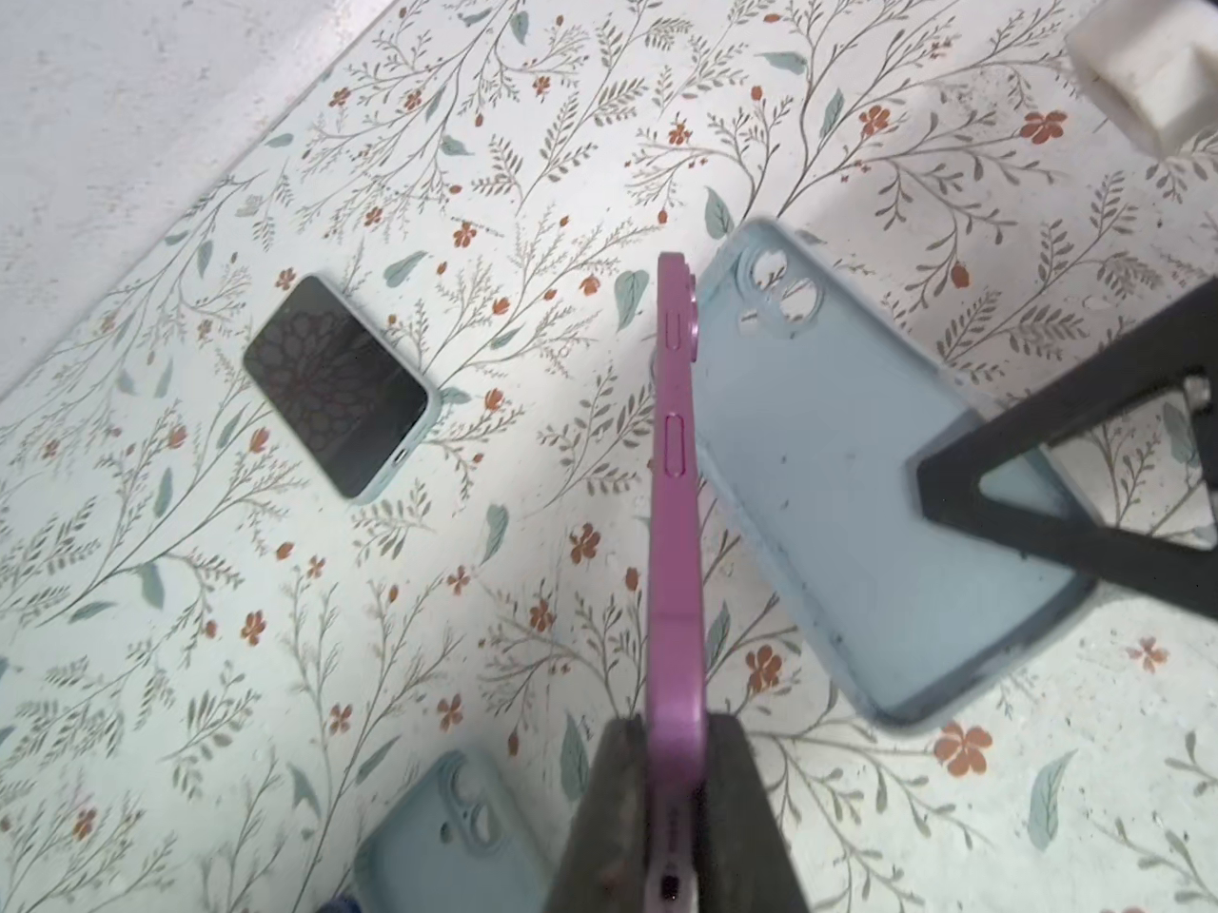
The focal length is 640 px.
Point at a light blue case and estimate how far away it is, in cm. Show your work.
Position in the image: (851, 493)
Edges: (747, 537), (964, 393)
Span in the image = sqrt((964 - 747)**2 + (537 - 393)**2) = 260 px
True span ~ 7.6 cm
Depth = focal length * true span / span in the image = 640 * 7.6 / 260 = 18.7 cm
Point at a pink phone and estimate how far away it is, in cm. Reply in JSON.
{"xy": [670, 514], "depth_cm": 10.4}
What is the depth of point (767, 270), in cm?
21.8
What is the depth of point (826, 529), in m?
0.190
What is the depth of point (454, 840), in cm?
27.2
